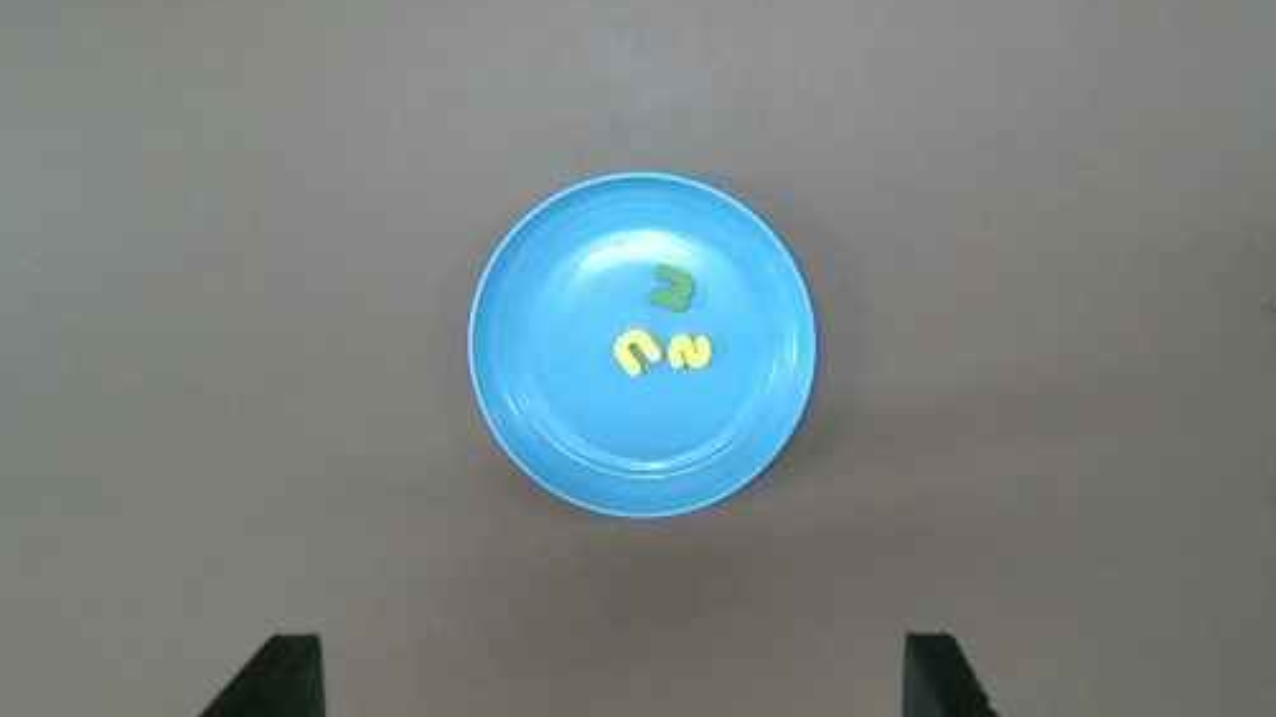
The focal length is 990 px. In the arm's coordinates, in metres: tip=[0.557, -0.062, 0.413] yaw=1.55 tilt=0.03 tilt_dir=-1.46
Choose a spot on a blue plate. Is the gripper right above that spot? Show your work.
Blue plate: pixel (639, 329)
Where the gripper would land: (686, 323)
Offset right in the image ≈ -0.028 m
Offset up in the image ≈ -0.003 m
Image right, in the arm's axes = (cos(yaw), sin(yaw)) = (cos(1.55), sin(1.55)) = (0.021, 1.000)
Image up, in the arm's axes = (-sin(yaw), cos(yaw)) = (-1.000, 0.021)
Move = offset right × image right + offset up × image up = -0.028 × (0.021, 1.000) + (-0.003) × (-1.000, 0.021) = (0.002, -0.028) m
New position = tip + move = (0.557, -0.062) + (0.002, -0.028) = (0.559, -0.090) m
Length of the move = √(0.002² + (-0.028)²) = 0.028 m
Lined up (within 0.02 m)? 0.028 ≥ 0.02, so no
